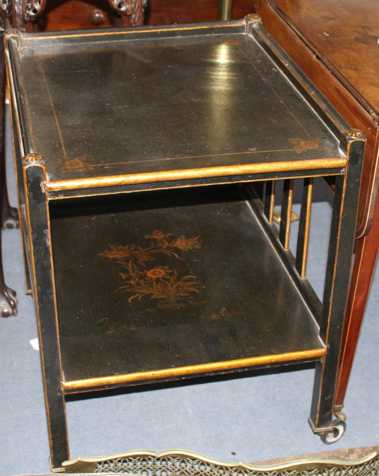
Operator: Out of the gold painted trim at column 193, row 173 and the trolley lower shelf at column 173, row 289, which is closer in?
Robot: The gold painted trim is in front.
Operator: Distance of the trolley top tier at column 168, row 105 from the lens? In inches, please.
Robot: I'd estimate 71 in.
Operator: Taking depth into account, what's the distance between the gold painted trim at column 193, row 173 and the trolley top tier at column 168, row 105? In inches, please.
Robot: I get 9 in.
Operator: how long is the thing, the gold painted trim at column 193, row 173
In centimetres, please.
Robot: Looks like 45 cm.
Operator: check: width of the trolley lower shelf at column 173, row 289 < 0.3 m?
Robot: No
